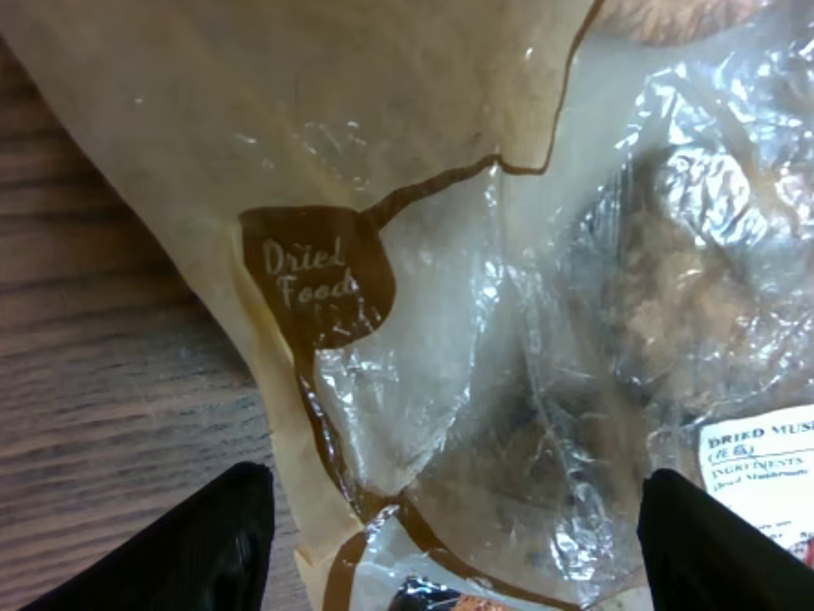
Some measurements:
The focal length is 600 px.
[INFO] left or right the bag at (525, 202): right
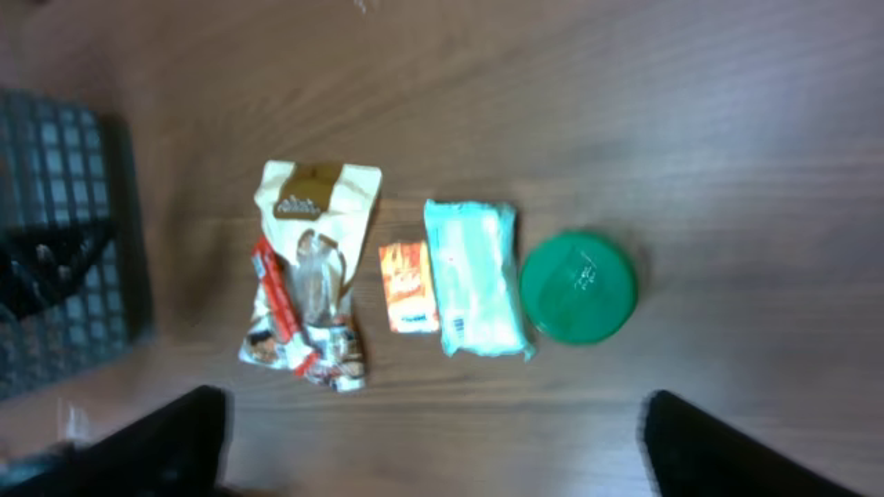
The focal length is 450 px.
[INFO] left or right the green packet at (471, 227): right
